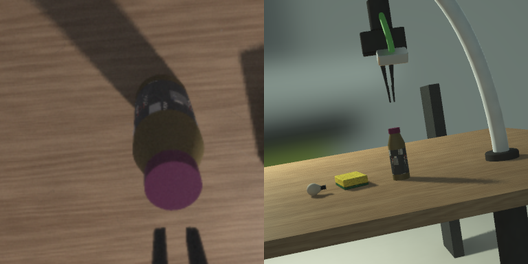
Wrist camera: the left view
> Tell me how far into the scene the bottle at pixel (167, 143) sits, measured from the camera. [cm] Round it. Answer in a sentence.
From where the picture was taken, the bottle at pixel (167, 143) is about 19 cm away.
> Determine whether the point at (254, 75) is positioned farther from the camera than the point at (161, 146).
yes
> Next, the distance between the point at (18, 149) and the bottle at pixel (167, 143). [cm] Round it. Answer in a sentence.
In the real scene, the point at (18, 149) and the bottle at pixel (167, 143) are separated by 18 cm, point to point.
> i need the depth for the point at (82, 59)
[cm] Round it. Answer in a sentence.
The camera is separated from the point at (82, 59) by 29 cm.
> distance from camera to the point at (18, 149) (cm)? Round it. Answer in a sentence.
The camera is separated from the point at (18, 149) by 32 cm.
